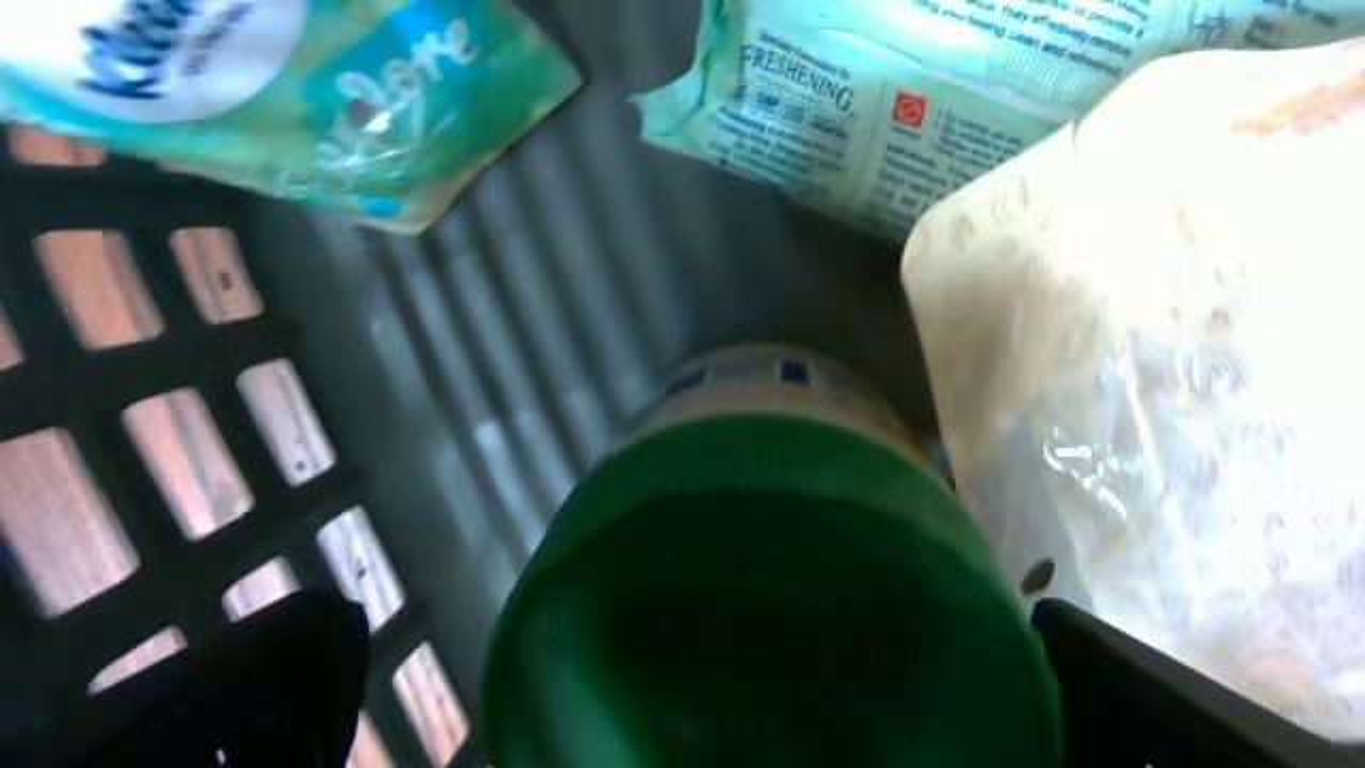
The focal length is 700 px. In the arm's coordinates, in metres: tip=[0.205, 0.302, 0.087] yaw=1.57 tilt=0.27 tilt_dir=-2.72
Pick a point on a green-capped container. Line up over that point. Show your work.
Green-capped container: at (734, 542)
Where the gripper would land: (678, 631)
Gap right in the picture ≈ 0.008 m
Gap up in the picture ≈ 0.023 m
Picture right, in the arm's axes = (cos(yaw), sin(yaw)) = (cos(1.57), sin(1.57)) = (0.001, 1.000)
Picture up, in the arm's axes = (-sin(yaw), cos(yaw)) = (-1.000, 0.001)
Move = gap right × picture right + gap up × picture up = 0.008 × (0.001, 1.000) + 0.023 × (-1.000, 0.001) = (-0.023, 0.008) m
Goal = tip + move = (0.205, 0.302) + (-0.023, 0.008) = (0.182, 0.310) m
Length of the move = √((-0.023)² + 0.008²) = 0.024 m
Already lined up (within 0.02 m)? 0.024 ≥ 0.02, so no
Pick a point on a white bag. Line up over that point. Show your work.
White bag: at (1174, 365)
Where the gripper would land: (678, 631)
Gap right in the picture ≈ 0.070 m
Gap up in the picture ≈ 0.036 m
Picture right, in the arm's axes = (cos(yaw), sin(yaw)) = (cos(1.57), sin(1.57)) = (0.001, 1.000)
Picture up, in the arm's axes = (-sin(yaw), cos(yaw)) = (-1.000, 0.001)
Move = gap right × picture right + gap up × picture up = 0.070 × (0.001, 1.000) + 0.036 × (-1.000, 0.001) = (-0.036, 0.070) m
Goal = tip + move = (0.205, 0.302) + (-0.036, 0.070) = (0.169, 0.372) m
Length of the move = √((-0.036)² + 0.070²) = 0.079 m
Already lined up (within 0.02 m)? 0.079 ≥ 0.02, so no
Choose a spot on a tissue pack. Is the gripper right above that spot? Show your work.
Tissue pack: at (278, 77)
Where the gripper would land: (678, 631)
Gap right in the picture ≈ -0.060 m
Gap up in the picture ≈ 0.075 m
Picture right, in the arm's axes = (cos(yaw), sin(yaw)) = (cos(1.57), sin(1.57)) = (0.001, 1.000)
Picture up, in the arm's axes = (-sin(yaw), cos(yaw)) = (-1.000, 0.001)
Move = gap right × picture right + gap up × picture up = -0.060 × (0.001, 1.000) + 0.075 × (-1.000, 0.001) = (-0.075, -0.060) m
Goal = tip + move = (0.205, 0.302) + (-0.075, -0.060) = (0.130, 0.242) m
Length of the move = √((-0.075)² + (-0.060)²) = 0.096 m
Lined up (within 0.02 m)? 0.096 ≥ 0.02, so no
